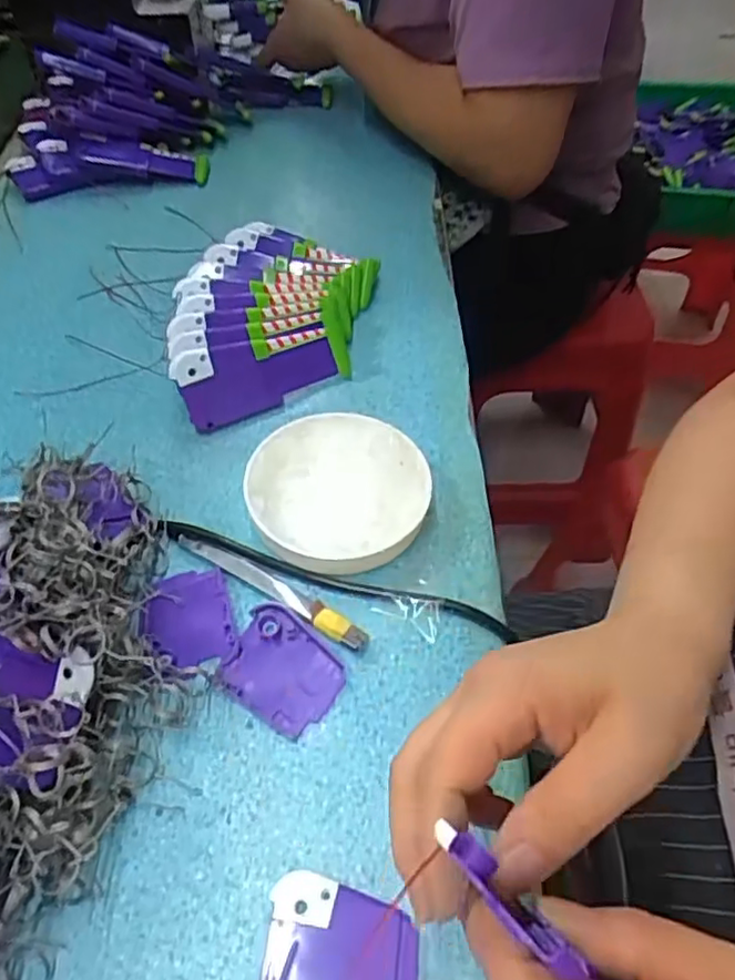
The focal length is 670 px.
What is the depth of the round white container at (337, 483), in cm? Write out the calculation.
Edge pixels: (242, 493), (433, 493)
Actual span across the line of sight ≈ 11.4 cm
Span in pixels = 433 − 242 = 191 px
Distance = focal length × actual span / span in pixels = 670 × 11.4 / 191 = 40.0 cm
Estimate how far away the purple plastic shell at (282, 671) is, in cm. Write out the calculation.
Edge pixels: (238, 636), (330, 709)
Actual span across the line of sight ≈ 6.1 cm
Span in pixels = √((330 − 238)² + (709 − 636)²) = 117 px
Distance = focal length × actual span / span in pixels = 670 × 6.1 / 117 = 34.9 cm
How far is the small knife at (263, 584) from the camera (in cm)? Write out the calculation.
Edge pixels: (180, 535), (363, 649)
Actual span across the line of sight ≈ 12.0 cm
Span in pixels = √((363 − 180)² + (649 − 535)²) = 216 px
Distance = focal length × actual span / span in pixels = 670 × 12.0 / 216 = 37.2 cm
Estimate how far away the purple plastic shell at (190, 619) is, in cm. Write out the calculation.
Edge pixels: (190, 571), (190, 668)
Actual span across the line of sight ≈ 5.3 cm
Span in pixels = 668 − 571 = 97 px
Distance = focal length × actual span / span in pixels = 670 × 5.3 / 97 = 36.6 cm
